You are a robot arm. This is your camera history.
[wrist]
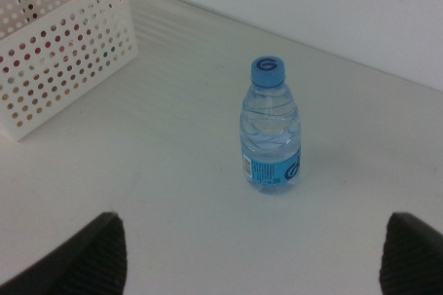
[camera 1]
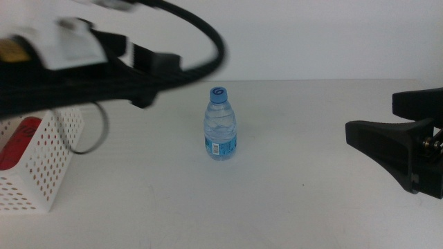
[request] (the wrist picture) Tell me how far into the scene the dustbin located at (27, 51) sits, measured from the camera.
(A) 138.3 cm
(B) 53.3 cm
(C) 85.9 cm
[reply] (B) 53.3 cm
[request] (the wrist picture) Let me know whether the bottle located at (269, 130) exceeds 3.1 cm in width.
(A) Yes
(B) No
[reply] (A) Yes
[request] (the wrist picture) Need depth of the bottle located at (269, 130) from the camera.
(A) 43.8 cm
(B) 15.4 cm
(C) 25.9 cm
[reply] (A) 43.8 cm
